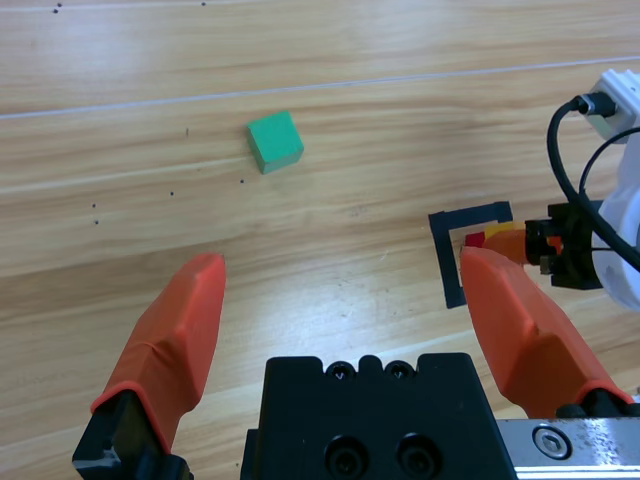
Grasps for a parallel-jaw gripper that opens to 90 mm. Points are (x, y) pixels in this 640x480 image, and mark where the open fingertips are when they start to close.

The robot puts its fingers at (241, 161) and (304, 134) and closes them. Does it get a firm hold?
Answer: Yes

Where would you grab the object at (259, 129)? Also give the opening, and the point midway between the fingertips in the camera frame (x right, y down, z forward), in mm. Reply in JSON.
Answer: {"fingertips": [[243, 159], [301, 136]], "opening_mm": 63, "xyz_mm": [-45, -94, 386]}

